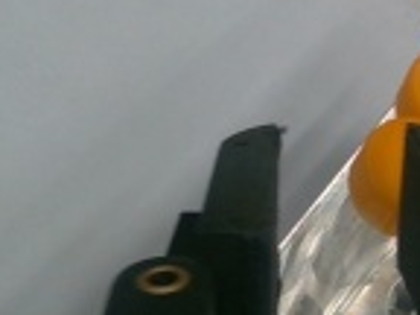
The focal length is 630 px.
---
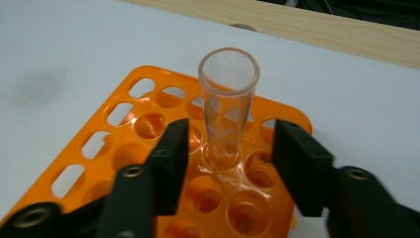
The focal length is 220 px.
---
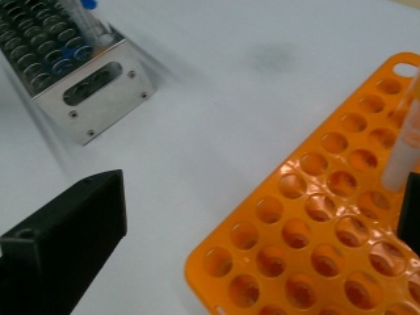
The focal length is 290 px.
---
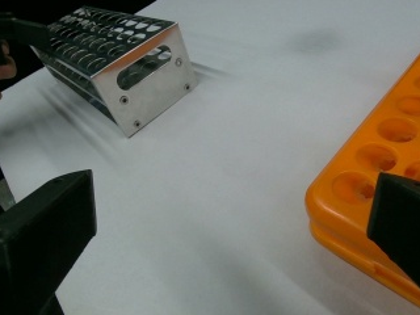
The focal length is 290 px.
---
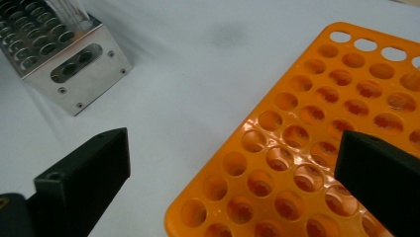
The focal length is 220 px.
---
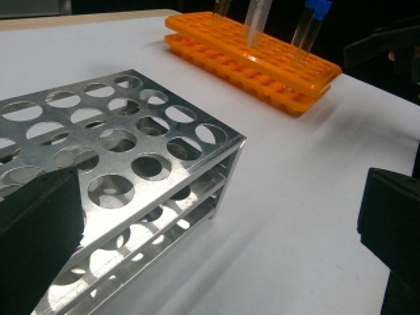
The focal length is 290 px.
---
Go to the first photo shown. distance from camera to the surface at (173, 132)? About 26.4 cm
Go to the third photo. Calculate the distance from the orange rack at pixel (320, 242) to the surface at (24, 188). About 29.9 cm
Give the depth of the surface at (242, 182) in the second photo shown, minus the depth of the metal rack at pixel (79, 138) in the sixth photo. -3.1 cm
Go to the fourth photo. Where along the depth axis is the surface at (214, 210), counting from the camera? About 20.6 cm
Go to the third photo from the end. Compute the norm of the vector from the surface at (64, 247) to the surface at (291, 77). About 26.9 cm
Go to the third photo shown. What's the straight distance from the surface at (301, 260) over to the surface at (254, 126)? About 14.8 cm
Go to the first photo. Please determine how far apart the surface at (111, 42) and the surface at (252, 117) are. About 7.2 cm
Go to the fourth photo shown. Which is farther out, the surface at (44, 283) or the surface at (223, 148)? The surface at (223, 148)
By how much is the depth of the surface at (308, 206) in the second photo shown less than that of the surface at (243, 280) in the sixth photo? 11.4 cm
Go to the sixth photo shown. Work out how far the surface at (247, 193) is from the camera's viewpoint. About 24.4 cm
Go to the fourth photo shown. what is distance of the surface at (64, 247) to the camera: About 7.3 cm
